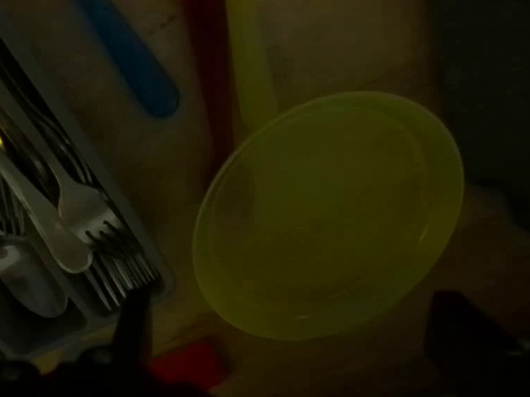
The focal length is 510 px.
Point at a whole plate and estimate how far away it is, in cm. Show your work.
Pixel: (328, 217)
Endpoints: (224, 319), (430, 113)
Apparent span = sqrt((430 - 224)^2 + (319 - 113)^2) = 291 px
Physical span: about 18.5 cm
Distance = focal length * physical span / apparent span = 510 * 18.5 / 291 = 32.4 cm
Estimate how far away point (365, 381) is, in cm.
45.9
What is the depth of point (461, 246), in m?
0.385
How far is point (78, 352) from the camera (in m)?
0.399
